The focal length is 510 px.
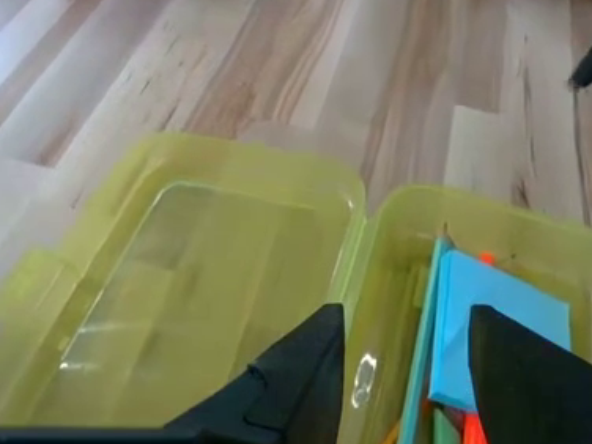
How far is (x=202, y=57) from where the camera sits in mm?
362

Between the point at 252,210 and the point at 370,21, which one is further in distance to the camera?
the point at 370,21

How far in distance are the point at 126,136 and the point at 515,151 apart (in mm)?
244

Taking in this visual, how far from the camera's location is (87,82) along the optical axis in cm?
34.6

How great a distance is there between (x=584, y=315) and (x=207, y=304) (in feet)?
0.66

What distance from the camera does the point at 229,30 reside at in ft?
1.24

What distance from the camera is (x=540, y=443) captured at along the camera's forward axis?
67 mm

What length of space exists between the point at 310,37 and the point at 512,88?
151mm

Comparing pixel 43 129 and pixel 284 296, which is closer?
pixel 284 296

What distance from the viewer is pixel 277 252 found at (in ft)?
0.92

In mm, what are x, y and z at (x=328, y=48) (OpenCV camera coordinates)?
(24, -125, 371)

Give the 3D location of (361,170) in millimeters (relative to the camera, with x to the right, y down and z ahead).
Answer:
(41, -31, 311)

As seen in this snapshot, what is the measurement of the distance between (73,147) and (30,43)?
0.10m

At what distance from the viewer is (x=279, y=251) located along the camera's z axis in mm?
281

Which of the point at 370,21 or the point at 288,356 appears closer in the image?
the point at 288,356

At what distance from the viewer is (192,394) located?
0.24 m

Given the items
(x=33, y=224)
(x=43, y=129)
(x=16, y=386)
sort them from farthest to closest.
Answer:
1. (x=43, y=129)
2. (x=33, y=224)
3. (x=16, y=386)

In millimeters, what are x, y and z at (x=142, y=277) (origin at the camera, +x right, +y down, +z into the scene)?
(-77, 29, 272)

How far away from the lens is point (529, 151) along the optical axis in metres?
0.32

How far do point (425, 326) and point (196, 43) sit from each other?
0.25 metres

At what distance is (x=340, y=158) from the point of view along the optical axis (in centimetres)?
31.6

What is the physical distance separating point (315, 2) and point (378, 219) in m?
0.20

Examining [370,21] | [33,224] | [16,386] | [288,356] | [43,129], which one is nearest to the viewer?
[288,356]
